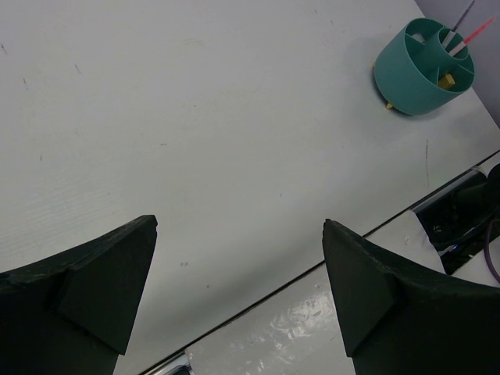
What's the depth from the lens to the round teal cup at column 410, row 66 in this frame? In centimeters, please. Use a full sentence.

The round teal cup at column 410, row 66 has a depth from the camera of 47.6 cm.

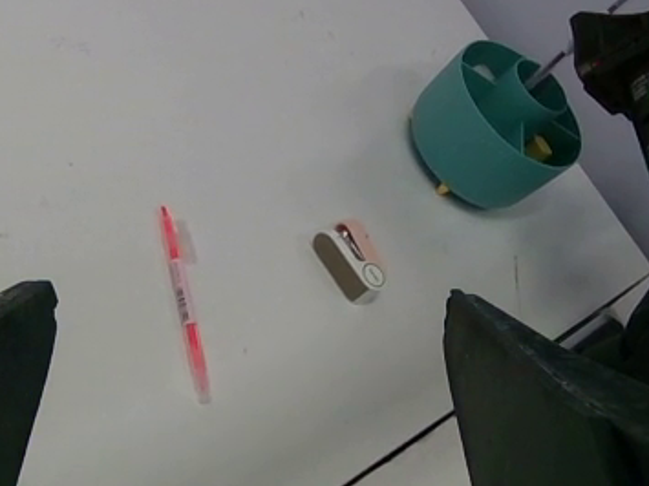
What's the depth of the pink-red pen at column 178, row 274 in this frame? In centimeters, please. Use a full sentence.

The pink-red pen at column 178, row 274 has a depth from the camera of 49.4 cm.

